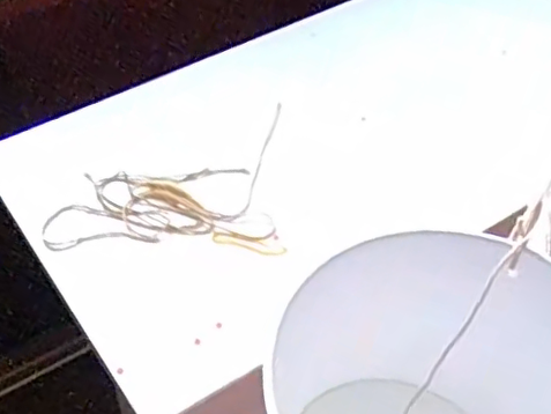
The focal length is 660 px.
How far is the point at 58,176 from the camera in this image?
515mm

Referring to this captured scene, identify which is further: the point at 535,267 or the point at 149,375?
the point at 149,375

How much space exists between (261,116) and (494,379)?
30.5 centimetres

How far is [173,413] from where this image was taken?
0.39m

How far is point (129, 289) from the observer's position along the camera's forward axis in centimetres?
45.3

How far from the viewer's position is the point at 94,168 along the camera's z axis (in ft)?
1.73

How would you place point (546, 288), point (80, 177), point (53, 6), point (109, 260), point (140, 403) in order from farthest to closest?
point (53, 6)
point (80, 177)
point (109, 260)
point (140, 403)
point (546, 288)

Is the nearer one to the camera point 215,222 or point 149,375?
point 149,375

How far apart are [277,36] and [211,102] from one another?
121 mm

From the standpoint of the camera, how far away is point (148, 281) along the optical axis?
18.05 inches

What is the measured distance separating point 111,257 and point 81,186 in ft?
0.25

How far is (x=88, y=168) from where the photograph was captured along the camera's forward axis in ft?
1.73

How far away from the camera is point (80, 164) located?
52.9 cm

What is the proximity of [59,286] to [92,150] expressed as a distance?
0.14 meters

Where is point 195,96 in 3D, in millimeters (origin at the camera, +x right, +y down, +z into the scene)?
(-73, -97, 591)

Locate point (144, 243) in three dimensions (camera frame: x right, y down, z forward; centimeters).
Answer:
(-9.8, 2.7, 48.0)

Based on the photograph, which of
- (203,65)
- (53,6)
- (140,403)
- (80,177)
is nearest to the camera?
(140,403)

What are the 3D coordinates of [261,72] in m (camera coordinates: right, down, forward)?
(-0.015, -0.124, 0.626)

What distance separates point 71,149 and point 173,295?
169mm

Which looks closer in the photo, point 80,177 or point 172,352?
point 172,352

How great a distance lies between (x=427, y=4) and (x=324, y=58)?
0.427 ft

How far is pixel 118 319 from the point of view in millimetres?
433

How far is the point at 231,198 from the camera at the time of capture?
1.691 ft
